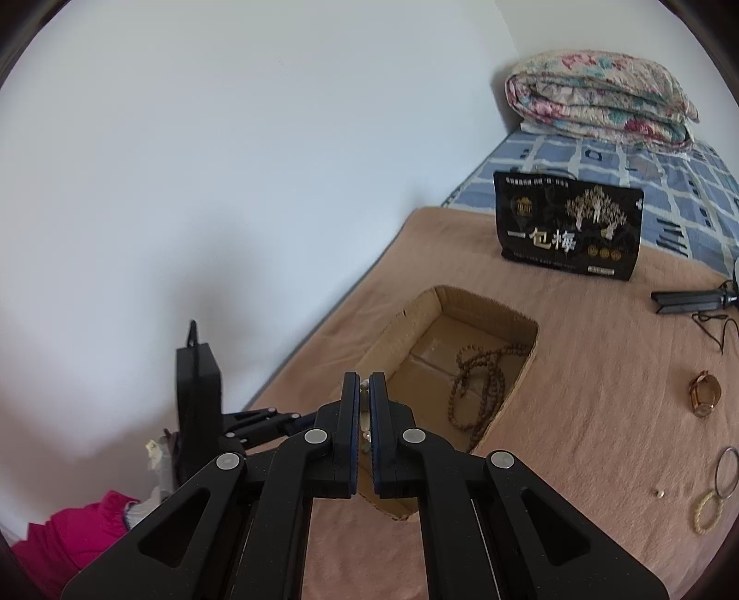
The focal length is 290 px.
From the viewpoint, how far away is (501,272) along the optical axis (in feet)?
1.387

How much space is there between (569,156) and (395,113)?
21.48 inches

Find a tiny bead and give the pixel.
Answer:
(661, 493)

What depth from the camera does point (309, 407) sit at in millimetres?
406

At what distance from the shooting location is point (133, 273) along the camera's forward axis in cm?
29.7

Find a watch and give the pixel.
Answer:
(705, 393)

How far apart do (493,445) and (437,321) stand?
19.6 cm

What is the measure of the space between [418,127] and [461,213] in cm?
22.9

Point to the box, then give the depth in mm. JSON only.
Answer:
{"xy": [493, 317], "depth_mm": 332}

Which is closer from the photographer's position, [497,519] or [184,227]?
[497,519]

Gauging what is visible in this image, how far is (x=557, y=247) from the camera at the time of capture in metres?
0.344

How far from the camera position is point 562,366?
283 mm

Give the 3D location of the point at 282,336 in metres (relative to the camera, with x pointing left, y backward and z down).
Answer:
(0.143, -0.492, 0.051)

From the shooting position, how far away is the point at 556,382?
0.901ft

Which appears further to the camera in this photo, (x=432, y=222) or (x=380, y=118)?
(x=432, y=222)

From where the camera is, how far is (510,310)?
301 millimetres

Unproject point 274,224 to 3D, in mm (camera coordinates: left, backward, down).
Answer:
(141, -421, -132)

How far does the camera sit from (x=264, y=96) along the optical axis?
0.328 m

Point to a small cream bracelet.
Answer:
(707, 513)

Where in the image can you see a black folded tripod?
[688,303]

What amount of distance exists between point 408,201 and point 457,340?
361 millimetres

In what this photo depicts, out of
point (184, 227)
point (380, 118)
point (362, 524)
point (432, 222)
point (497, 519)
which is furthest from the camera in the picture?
point (432, 222)

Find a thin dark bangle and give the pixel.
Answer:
(732,471)
